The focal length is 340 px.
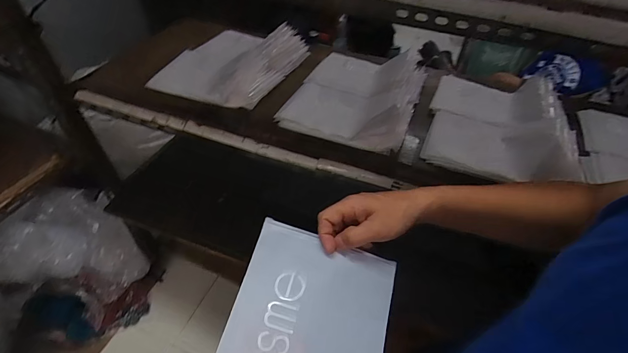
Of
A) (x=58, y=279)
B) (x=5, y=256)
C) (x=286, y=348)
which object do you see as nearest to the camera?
(x=286, y=348)

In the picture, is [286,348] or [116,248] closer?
[286,348]

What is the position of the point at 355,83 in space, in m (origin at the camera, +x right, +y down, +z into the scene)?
(0.109, -0.243, 0.897)

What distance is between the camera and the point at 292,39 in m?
0.991

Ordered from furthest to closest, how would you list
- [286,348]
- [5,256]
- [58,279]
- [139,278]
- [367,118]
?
[139,278], [58,279], [5,256], [367,118], [286,348]

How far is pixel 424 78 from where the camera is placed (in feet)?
3.042

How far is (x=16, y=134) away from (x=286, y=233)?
114.7 cm

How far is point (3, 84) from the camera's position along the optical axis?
1.018 m

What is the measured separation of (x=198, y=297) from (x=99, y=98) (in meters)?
0.915

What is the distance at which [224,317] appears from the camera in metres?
1.373

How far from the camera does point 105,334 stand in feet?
4.133

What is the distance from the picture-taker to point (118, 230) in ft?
4.093

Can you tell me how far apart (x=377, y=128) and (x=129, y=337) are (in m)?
1.234

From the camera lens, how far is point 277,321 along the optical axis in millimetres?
355

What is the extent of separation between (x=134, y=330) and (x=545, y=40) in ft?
4.962

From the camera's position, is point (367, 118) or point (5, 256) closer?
point (367, 118)

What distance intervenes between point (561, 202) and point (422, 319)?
23.05 inches

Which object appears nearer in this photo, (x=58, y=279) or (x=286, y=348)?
(x=286, y=348)

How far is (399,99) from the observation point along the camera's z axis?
800mm

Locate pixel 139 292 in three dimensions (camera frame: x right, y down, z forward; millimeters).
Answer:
(-688, 457, 1355)

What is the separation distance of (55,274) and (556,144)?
5.020 ft

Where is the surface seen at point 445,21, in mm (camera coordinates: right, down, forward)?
(165, -194, 432)

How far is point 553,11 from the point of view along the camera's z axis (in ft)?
1.249
